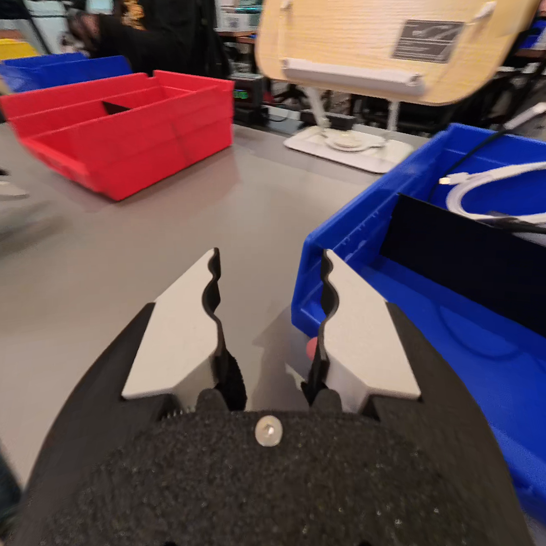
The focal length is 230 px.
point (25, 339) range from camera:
20 centimetres
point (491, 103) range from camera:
155 centimetres
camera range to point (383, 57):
31 centimetres
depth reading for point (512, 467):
10 centimetres
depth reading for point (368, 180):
39 centimetres
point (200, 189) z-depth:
37 centimetres
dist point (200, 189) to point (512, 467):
41 centimetres
